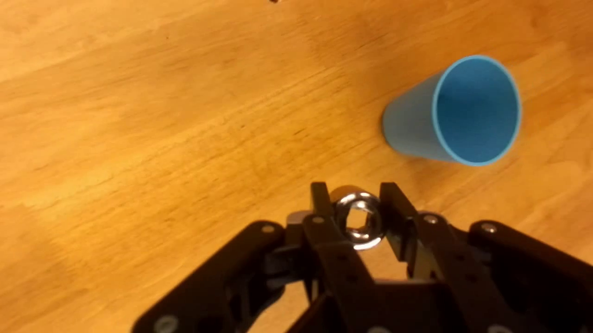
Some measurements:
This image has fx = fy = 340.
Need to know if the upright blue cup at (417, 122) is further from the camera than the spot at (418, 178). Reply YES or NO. NO
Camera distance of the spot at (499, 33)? 34.0 centimeters
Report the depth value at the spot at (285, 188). 27.8 centimeters
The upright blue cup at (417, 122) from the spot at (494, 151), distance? 6.2 centimeters
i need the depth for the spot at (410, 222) 13.3 centimeters
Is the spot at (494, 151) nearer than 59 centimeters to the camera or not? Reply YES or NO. YES
